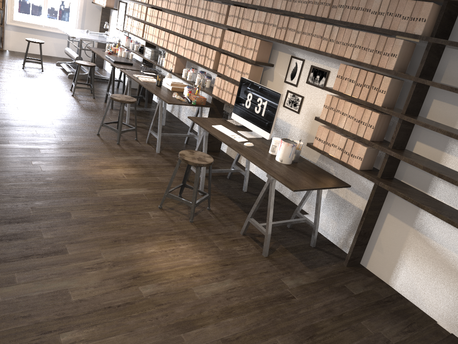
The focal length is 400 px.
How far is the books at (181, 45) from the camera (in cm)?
565.8
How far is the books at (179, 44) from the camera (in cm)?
571.1
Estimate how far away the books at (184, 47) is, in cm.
555.5
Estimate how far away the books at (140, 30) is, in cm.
679.9
